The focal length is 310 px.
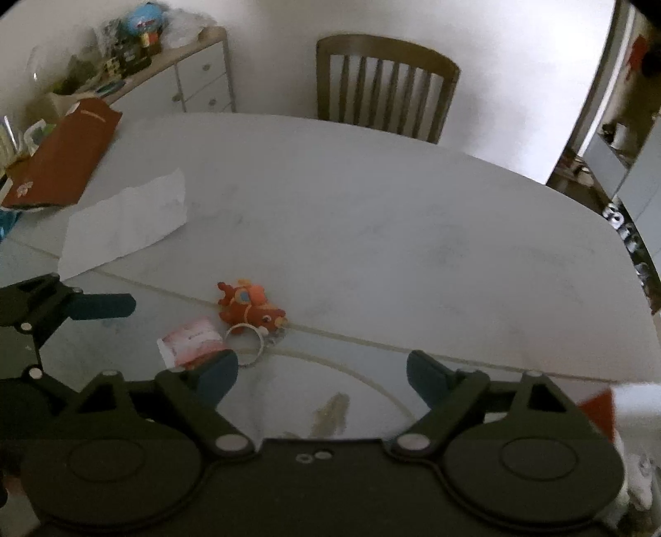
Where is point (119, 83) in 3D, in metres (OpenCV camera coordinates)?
(-0.507, -0.494, 0.511)

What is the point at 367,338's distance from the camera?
0.22 meters

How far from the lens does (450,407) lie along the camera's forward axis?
70mm

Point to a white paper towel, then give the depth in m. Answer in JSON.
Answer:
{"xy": [124, 223], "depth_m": 0.275}

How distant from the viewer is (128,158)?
0.35 m

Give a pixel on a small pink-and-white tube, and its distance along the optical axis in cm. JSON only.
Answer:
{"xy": [192, 341], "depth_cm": 18.5}

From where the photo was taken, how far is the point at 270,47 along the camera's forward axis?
2.682ft

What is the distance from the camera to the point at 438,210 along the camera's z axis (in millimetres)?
294

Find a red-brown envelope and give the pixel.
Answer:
(66, 161)

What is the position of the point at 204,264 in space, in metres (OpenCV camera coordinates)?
(-0.101, -0.016, 0.247)

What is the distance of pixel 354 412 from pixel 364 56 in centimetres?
98.5

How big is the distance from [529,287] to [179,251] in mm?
326

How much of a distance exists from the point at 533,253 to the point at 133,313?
1.268ft

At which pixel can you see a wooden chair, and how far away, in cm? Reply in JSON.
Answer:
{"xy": [384, 87], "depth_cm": 86.3}

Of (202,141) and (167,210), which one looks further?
(202,141)

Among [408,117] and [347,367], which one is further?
[408,117]

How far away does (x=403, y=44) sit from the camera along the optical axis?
697 millimetres

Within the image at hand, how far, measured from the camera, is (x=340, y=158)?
1.099 ft

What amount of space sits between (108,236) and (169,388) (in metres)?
0.28

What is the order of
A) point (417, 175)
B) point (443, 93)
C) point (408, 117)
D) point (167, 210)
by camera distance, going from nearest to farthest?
point (167, 210) → point (417, 175) → point (443, 93) → point (408, 117)

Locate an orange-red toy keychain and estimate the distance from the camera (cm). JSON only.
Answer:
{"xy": [252, 308], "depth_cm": 21.2}

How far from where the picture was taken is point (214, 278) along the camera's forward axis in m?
0.24
